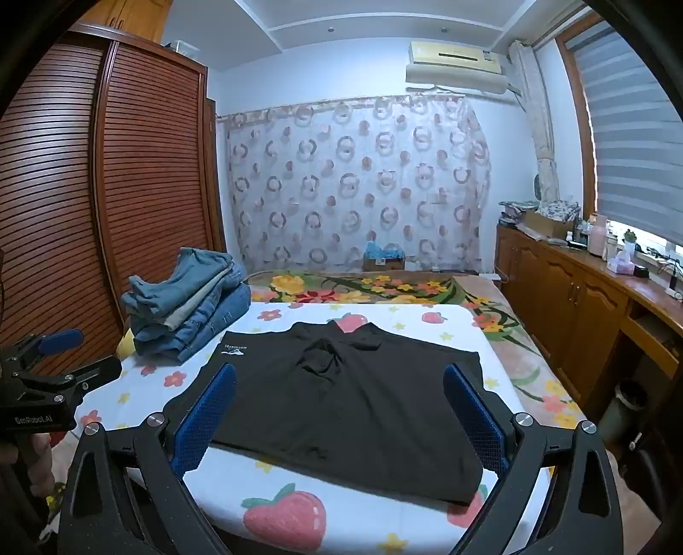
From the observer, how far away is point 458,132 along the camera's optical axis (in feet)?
5.59

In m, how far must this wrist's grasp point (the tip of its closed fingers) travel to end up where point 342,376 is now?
0.22

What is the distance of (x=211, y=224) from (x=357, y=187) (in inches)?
46.68

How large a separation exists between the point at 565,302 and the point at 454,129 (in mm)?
1538

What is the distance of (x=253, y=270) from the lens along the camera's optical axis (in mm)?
2422

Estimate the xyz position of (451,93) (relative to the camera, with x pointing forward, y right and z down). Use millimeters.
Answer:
(1586, 910, -1631)

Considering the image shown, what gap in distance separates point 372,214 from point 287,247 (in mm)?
777

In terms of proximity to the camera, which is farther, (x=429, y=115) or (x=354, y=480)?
(x=429, y=115)

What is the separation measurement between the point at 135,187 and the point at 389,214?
5.868ft

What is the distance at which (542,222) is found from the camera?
134.5 centimetres

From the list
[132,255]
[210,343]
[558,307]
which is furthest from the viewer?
[558,307]

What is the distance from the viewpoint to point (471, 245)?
1993 millimetres

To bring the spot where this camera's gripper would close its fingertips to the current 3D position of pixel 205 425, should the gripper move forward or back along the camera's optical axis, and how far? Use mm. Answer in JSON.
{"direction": "back", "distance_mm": 52}

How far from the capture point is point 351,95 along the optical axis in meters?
1.75

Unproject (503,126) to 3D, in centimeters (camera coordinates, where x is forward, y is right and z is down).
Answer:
(159.7, 137.2, -140.2)

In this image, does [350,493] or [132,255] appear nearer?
[350,493]

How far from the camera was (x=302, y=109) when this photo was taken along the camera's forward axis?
1830 mm

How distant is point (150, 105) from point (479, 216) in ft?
7.55

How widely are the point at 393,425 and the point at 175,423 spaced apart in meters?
0.24

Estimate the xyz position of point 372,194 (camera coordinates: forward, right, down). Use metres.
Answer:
(2.032, 0.262, -0.794)

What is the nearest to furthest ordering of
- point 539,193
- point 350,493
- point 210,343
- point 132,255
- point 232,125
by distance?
point 350,493 < point 210,343 < point 132,255 < point 539,193 < point 232,125

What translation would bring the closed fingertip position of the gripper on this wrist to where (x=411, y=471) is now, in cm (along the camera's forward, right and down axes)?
(7.2, 6.5, 12.8)

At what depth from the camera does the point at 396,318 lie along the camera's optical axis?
498 millimetres

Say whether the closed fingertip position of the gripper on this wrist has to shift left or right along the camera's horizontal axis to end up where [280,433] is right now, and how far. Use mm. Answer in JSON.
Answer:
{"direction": "left", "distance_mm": 66}

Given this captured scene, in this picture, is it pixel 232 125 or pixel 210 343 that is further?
pixel 232 125

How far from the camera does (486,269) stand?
6.718 feet

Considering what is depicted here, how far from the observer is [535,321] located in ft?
4.53
